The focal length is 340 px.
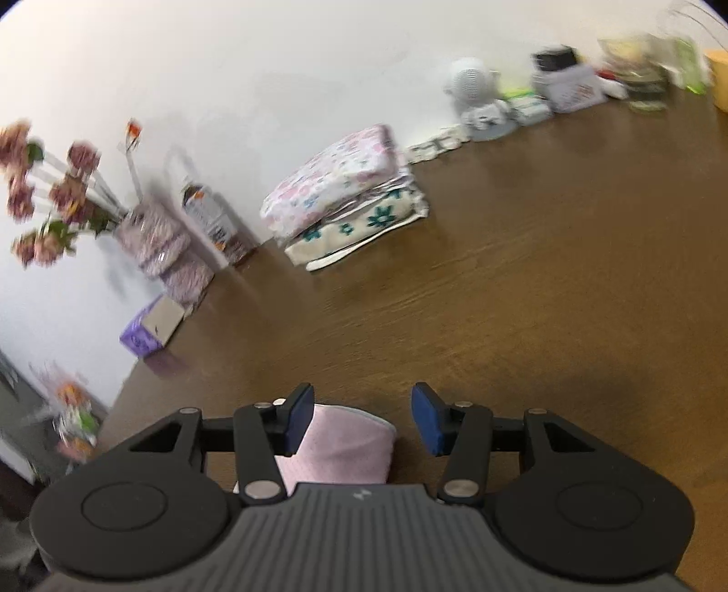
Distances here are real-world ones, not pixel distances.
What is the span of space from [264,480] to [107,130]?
855 mm

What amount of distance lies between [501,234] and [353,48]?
1.376 ft

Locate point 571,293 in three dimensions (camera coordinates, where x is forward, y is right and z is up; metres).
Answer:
(0.191, 0.135, 0.009)

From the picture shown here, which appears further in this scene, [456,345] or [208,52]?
[208,52]

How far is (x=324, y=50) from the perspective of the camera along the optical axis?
44.4cm

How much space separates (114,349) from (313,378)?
1.21 meters

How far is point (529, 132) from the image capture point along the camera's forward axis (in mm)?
397

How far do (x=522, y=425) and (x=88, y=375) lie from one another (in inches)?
72.38

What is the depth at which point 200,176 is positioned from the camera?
608mm

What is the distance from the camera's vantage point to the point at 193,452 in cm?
6.6

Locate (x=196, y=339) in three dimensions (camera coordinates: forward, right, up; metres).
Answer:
(0.499, -0.268, -0.052)

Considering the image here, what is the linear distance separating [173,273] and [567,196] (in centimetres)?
70.7

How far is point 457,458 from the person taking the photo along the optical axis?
0.07 meters

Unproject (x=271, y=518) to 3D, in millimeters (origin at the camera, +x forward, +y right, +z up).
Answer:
(48, -15, -35)

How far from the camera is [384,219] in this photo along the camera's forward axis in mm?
373

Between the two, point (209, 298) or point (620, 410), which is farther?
point (209, 298)

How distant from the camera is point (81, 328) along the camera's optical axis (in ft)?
3.31

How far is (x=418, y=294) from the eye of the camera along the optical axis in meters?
0.28

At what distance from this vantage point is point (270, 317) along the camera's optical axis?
402 millimetres

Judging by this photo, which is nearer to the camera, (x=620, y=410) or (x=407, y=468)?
(x=620, y=410)

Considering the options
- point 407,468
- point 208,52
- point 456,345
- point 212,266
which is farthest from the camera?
point 212,266

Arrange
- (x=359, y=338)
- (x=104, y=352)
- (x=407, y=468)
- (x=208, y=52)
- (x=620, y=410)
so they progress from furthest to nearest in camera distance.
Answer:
(x=104, y=352) > (x=208, y=52) > (x=359, y=338) > (x=407, y=468) > (x=620, y=410)

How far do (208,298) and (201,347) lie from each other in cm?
19.1
